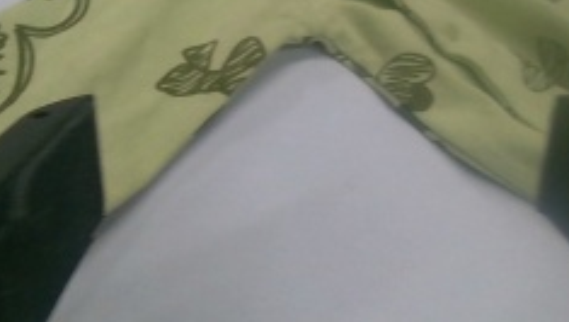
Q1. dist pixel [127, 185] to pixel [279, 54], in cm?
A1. Approximately 9.1 cm

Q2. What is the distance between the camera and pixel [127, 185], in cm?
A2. Approximately 16.6 cm

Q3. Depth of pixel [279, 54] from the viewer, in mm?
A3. Approximately 222 mm

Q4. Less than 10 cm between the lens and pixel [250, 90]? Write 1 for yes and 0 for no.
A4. 0

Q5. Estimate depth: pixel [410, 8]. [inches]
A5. Approximately 10.0 in

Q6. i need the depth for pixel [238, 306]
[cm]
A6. Approximately 15.5 cm

